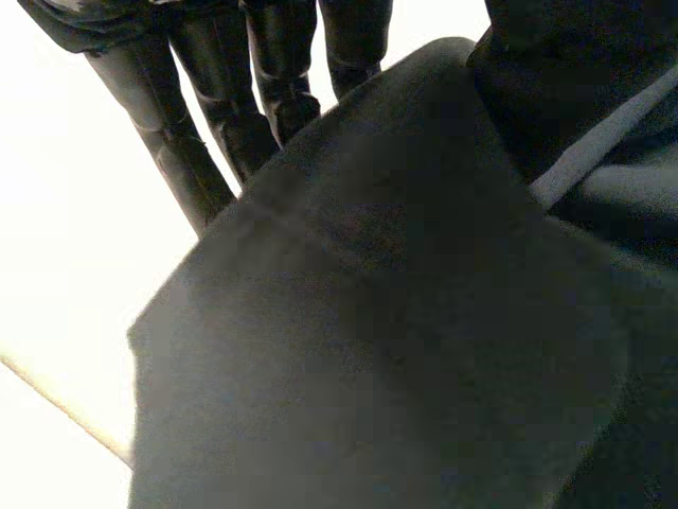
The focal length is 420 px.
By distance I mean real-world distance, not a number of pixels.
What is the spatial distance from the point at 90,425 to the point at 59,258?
0.260 metres

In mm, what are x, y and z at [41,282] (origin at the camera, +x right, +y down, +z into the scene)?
(-409, 34, 565)

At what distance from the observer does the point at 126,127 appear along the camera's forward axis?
1.814 feet

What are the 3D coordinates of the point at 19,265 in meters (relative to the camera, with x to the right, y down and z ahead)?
(-0.430, 0.010, 0.553)

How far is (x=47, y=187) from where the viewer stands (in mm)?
543

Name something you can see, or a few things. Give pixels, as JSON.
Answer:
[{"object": "shorts", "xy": [403, 351]}]

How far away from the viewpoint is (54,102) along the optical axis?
0.525 meters

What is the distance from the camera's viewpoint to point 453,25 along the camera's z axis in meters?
0.650

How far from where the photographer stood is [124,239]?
1.907 ft

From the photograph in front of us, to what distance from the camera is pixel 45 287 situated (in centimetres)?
56.7

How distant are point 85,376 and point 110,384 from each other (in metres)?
0.036

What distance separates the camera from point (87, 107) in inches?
21.11

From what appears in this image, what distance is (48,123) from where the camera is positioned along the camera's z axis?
0.529 m

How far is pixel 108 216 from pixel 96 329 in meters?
0.165

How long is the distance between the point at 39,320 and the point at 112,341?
0.321 ft
